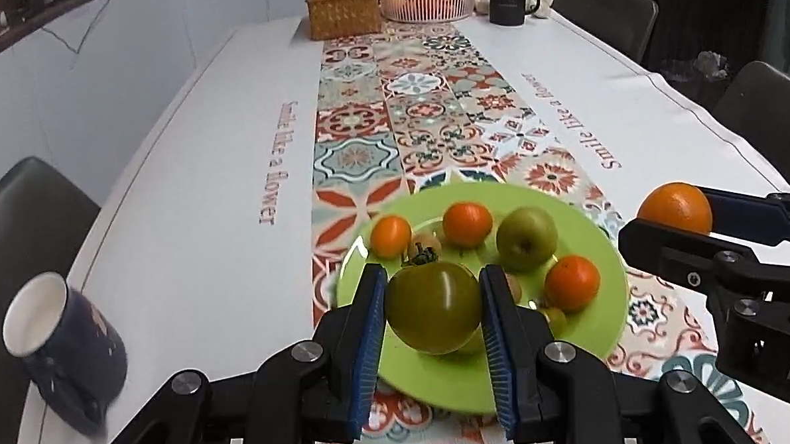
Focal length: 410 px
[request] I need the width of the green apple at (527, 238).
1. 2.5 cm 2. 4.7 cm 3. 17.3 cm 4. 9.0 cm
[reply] 2
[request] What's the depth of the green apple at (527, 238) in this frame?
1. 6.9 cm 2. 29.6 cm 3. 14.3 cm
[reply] 2
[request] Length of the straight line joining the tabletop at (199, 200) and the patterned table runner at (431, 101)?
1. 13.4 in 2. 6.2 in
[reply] 1
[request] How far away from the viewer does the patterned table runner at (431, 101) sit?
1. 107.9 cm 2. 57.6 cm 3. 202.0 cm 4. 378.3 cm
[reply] 2
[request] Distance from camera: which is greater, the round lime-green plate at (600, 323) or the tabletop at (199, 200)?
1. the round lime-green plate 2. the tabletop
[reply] 2
